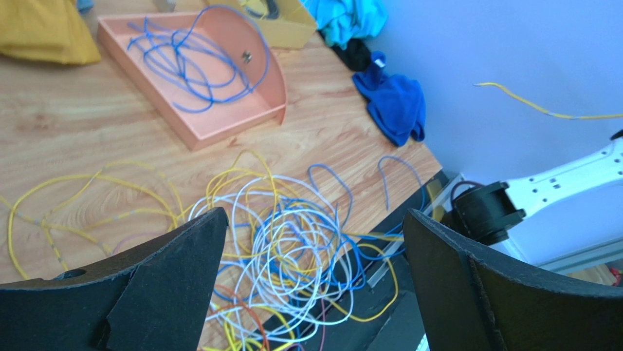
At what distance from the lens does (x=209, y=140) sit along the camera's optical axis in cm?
37.3

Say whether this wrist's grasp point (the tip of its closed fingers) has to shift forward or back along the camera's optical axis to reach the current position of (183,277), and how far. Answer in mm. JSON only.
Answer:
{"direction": "back", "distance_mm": 49}

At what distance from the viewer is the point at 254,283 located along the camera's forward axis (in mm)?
321

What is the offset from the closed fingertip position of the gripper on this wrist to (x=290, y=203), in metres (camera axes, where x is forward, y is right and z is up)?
(0.263, -0.033, -0.014)

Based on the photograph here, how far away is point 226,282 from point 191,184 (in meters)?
0.114

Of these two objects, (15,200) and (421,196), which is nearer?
(15,200)

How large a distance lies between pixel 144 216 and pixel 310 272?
7.61 inches

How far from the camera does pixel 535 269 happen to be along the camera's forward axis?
8.1 centimetres

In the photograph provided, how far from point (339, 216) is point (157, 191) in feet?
0.806

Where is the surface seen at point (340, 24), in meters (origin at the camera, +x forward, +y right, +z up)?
(0.725, 0.057, 0.355)

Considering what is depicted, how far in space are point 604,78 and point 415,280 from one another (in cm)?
72.8

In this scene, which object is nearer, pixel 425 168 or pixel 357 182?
pixel 357 182

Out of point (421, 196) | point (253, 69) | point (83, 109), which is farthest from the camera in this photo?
point (421, 196)

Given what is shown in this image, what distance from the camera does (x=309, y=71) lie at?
63.2 centimetres

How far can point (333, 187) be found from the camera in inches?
19.31

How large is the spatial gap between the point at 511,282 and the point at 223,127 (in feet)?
1.179

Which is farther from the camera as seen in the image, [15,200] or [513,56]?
[513,56]

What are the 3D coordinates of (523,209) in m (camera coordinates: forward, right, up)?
(0.445, 0.295, -0.044)

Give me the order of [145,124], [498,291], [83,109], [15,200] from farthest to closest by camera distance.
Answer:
[145,124]
[83,109]
[15,200]
[498,291]

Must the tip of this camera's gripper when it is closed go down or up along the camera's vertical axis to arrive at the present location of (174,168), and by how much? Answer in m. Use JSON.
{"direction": "up", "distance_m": 0.030}

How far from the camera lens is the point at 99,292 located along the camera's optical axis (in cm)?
6.2

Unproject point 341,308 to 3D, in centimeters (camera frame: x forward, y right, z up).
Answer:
(37.8, 3.1, -15.6)

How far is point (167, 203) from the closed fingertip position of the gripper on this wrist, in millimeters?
233

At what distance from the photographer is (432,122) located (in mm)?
801

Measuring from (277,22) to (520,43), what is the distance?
50.8 cm

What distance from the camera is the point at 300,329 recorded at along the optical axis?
0.336 m

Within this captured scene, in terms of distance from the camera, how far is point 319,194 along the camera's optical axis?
18.08 inches
